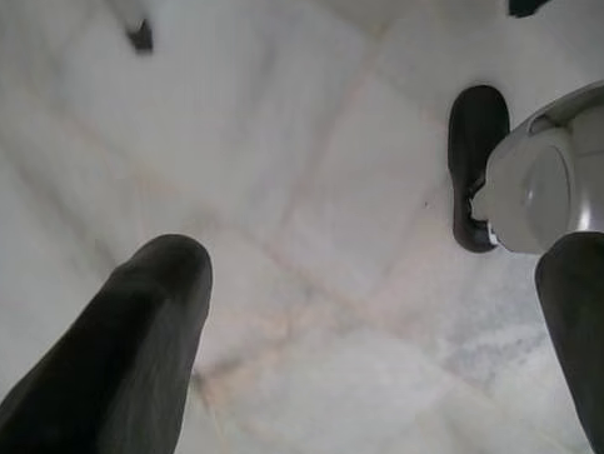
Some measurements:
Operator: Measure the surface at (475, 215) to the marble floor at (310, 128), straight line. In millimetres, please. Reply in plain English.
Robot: 213 millimetres or so.
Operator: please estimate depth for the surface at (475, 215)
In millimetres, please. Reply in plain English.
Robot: The camera is 542 millimetres from the surface at (475, 215).
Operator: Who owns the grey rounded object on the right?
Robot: Can't tell from the photo.
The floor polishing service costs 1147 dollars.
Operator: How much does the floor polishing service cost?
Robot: The floor polishing service costs 1147 dollars.
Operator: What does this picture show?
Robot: It shows a view down at a pale marble-like floor, with two dark gripper fingers at the bottom, a grey rounded object and a long black shape on the right, and small dark items near the top edge.
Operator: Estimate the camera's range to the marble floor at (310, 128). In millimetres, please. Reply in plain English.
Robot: Roughly 589 millimetres from the viewpoint.
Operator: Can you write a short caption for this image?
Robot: Dark gripper fingers hover above a pale, veined floor beside a grey rounded object.
